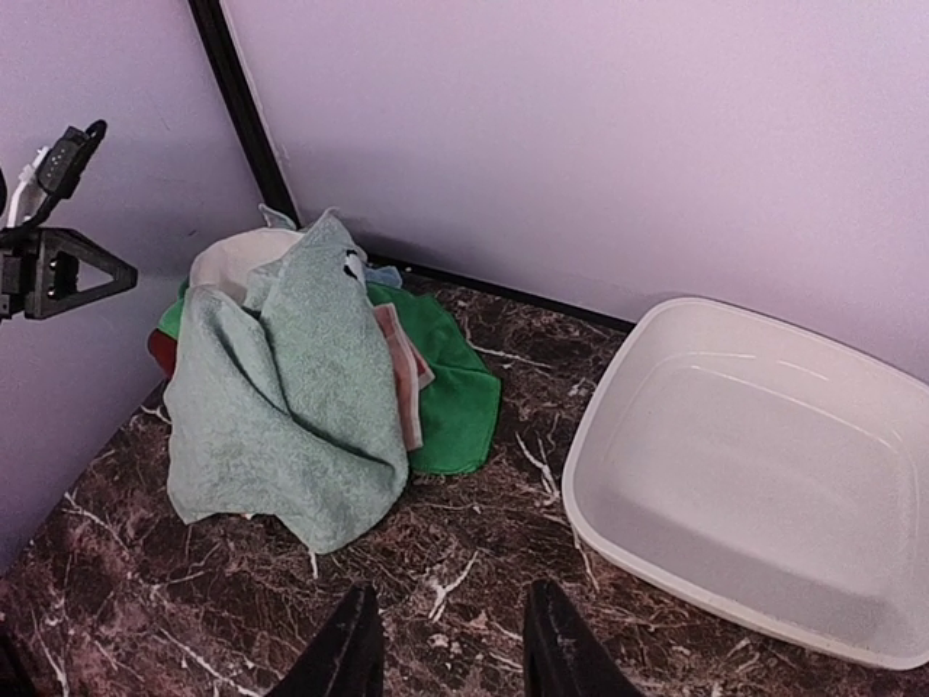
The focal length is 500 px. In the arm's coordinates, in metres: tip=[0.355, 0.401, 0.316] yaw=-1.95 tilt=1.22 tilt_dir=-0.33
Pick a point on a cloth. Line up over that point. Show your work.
Cloth: at (459, 405)
Going straight down, the gripper lands at: (509, 696)
Gap right in the picture: about -0.034 m
Gap up in the picture: about 0.271 m
Picture right, in the arm's axes = (cos(yaw), sin(yaw)) = (cos(-1.95), sin(-1.95)) = (-0.370, -0.929)
Picture up, in the arm's axes = (-sin(yaw), cos(yaw)) = (0.929, -0.370)
Move = gap right * picture right + gap up * picture up = -0.034 * (-0.370, -0.929) + 0.271 * (0.929, -0.370) = (0.264, -0.069) m
New position = tip + move = (0.355, 0.401) + (0.264, -0.069) = (0.619, 0.332) m
Distance to move = sqrt(0.264^2 + (-0.069)^2) = 0.273 m
Lined up before moving (within 0.02 m)? 0.273 >= 0.02, so no
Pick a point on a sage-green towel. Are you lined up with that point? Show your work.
Sage-green towel: at (282, 395)
Going straight down, the gripper lands at: (509, 696)
Gap right in the picture: about -0.154 m
Gap up in the picture: about 0.199 m
Picture right, in the arm's axes = (cos(yaw), sin(yaw)) = (cos(-1.95), sin(-1.95)) = (-0.370, -0.929)
Picture up, in the arm's axes = (-sin(yaw), cos(yaw)) = (0.929, -0.370)
Move = gap right * picture right + gap up * picture up = -0.154 * (-0.370, -0.929) + 0.199 * (0.929, -0.370) = (0.242, 0.069) m
New position = tip + move = (0.355, 0.401) + (0.242, 0.069) = (0.597, 0.470) m
Distance to move = sqrt(0.242^2 + 0.069^2) = 0.252 m
Lined up (within 0.02 m)? 0.252 >= 0.02, so no
